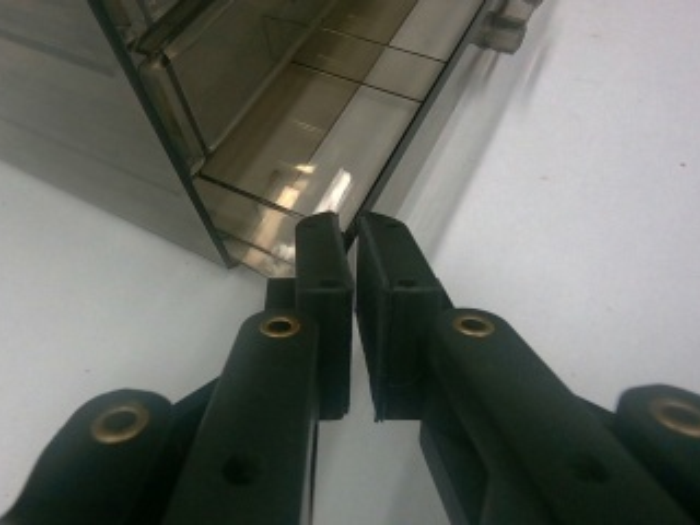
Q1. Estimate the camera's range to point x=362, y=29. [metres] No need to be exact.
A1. 0.18 metres

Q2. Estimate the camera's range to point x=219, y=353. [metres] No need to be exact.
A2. 0.12 metres

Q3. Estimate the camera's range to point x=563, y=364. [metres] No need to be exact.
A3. 0.12 metres

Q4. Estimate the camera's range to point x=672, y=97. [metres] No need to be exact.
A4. 0.16 metres

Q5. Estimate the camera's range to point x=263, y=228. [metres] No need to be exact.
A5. 0.14 metres

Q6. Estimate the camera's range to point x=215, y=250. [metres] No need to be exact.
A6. 0.13 metres

